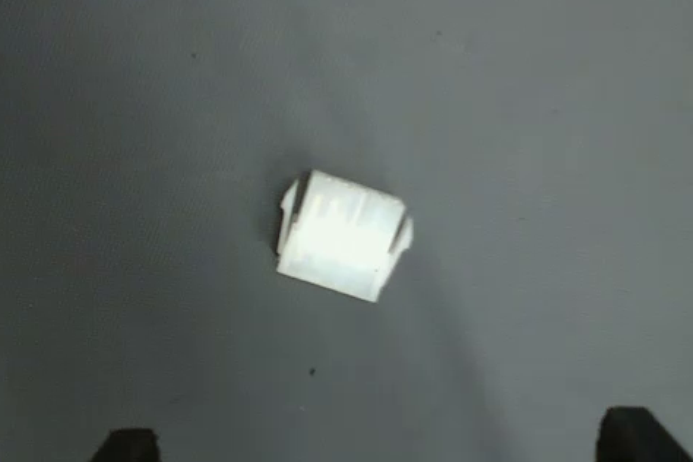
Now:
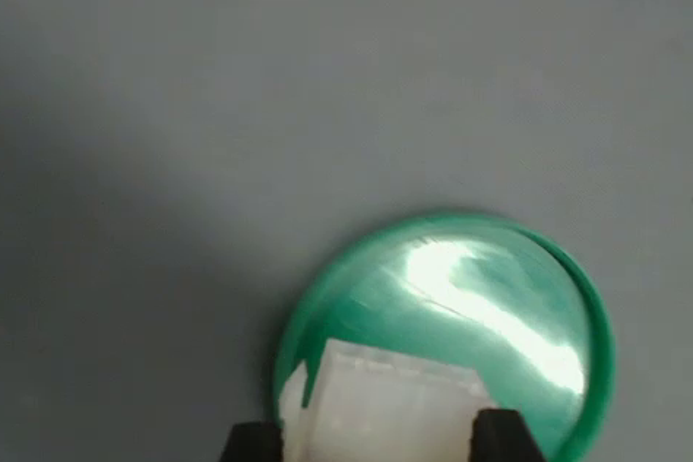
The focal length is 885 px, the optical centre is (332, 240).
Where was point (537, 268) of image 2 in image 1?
out of view
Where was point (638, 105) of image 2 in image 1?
out of view
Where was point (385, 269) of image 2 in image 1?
out of view
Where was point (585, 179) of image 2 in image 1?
out of view
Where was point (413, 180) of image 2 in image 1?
out of view
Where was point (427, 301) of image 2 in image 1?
out of view
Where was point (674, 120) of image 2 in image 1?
out of view
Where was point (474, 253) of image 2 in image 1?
out of view
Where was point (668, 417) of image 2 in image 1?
out of view
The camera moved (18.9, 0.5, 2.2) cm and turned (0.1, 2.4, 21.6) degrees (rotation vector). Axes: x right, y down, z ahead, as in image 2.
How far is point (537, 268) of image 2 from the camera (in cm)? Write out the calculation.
Match in image 1: out of view, so can't triangulate
Depth ≈ 22.8 cm
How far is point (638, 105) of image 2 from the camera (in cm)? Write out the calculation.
Match in image 1: out of view, so can't triangulate
Depth ≈ 22.6 cm
